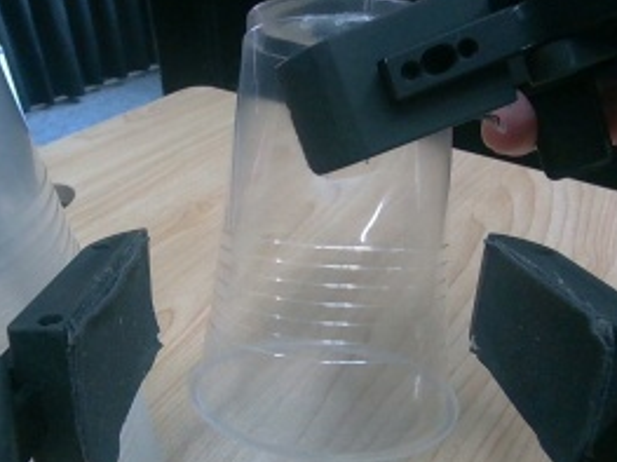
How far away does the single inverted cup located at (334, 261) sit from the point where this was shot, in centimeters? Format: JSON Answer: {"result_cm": 9.0}
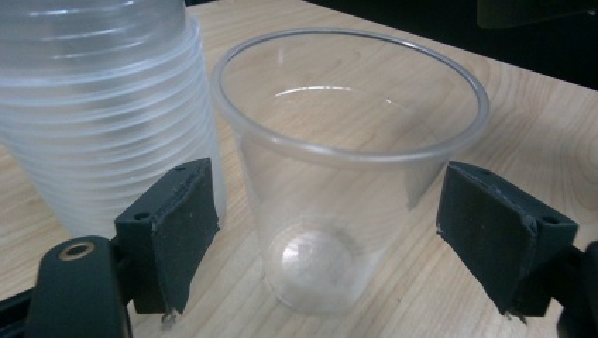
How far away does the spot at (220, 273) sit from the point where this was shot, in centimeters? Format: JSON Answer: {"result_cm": 13.7}
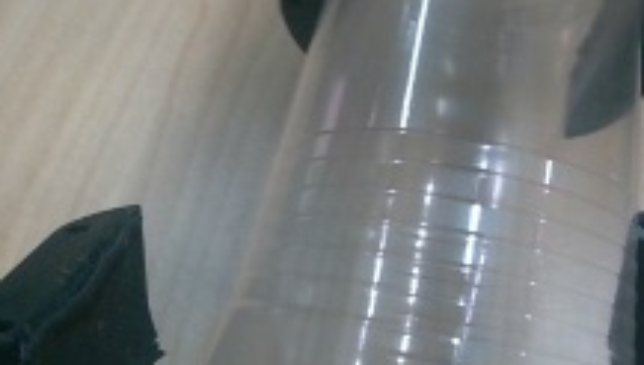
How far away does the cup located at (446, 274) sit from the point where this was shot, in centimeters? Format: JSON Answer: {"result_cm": 8.5}
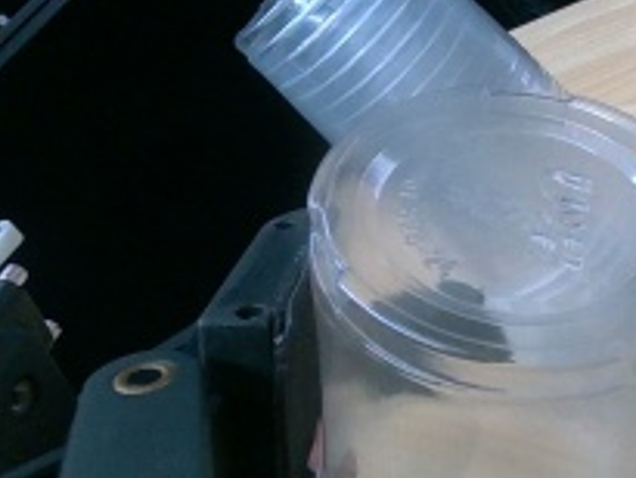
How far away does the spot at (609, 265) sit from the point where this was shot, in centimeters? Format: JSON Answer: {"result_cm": 8.0}
